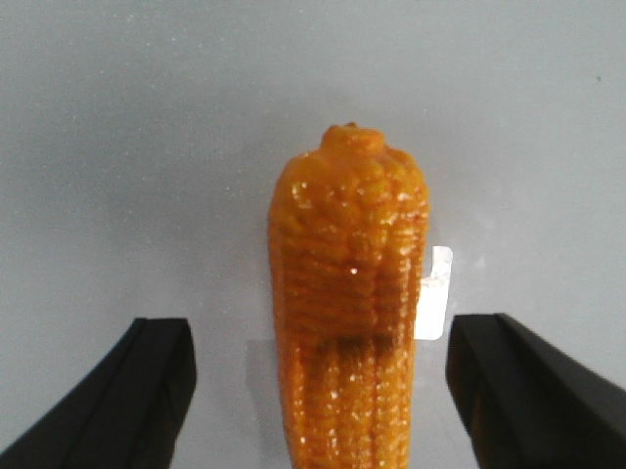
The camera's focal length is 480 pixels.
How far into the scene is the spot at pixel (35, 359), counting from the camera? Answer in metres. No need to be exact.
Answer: 0.18
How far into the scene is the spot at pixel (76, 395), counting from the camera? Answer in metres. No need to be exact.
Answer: 0.08
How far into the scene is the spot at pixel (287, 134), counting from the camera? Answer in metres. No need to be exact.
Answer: 0.16
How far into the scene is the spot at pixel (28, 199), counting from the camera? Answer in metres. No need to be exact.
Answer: 0.17
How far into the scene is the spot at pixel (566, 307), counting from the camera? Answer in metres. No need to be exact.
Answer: 0.18
